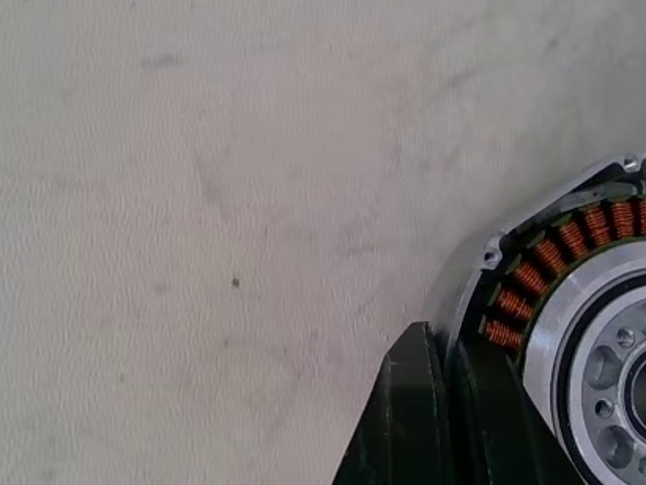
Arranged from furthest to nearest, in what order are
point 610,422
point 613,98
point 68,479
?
point 613,98 > point 68,479 > point 610,422

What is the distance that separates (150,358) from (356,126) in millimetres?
67

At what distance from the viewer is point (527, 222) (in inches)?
4.24

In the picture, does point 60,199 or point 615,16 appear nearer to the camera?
point 60,199

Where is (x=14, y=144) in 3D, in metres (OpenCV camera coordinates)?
(-0.063, -0.020, 0.132)

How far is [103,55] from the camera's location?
137mm

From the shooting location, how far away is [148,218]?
0.435ft

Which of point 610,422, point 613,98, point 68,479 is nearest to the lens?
point 610,422

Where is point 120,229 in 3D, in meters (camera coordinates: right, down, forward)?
(-0.042, -0.003, 0.131)

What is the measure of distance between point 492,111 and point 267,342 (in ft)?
0.249

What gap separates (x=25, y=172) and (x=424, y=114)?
0.087 m

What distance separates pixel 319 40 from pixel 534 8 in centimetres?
5.7

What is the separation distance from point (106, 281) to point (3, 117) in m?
0.040

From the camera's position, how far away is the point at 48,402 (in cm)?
12.4

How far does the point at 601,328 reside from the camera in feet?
0.328

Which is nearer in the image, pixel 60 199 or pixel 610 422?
pixel 610 422

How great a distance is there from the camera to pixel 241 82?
140 millimetres

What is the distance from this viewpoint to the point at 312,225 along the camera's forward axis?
13.6 centimetres

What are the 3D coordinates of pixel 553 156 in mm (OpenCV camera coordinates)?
(56, -21, 147)

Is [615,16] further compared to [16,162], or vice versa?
[615,16]

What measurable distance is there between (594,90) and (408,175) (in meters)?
0.055

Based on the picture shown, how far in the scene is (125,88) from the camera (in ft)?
0.447

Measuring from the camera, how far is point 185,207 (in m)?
0.134
